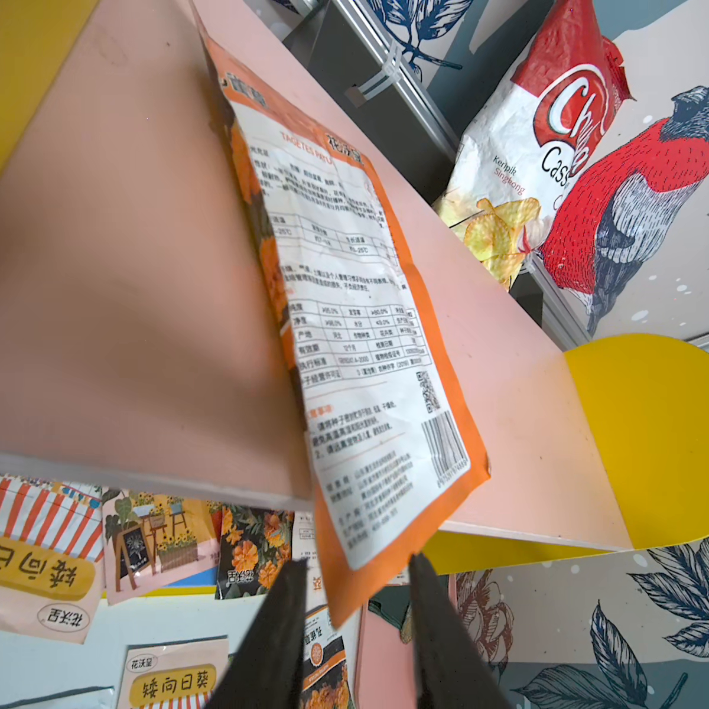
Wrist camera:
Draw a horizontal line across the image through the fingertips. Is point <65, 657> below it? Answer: yes
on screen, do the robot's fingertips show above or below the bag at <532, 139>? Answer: below
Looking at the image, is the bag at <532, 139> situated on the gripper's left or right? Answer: right
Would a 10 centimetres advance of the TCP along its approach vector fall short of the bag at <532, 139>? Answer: yes
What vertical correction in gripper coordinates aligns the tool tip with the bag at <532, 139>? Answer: up by 8.3 centimetres
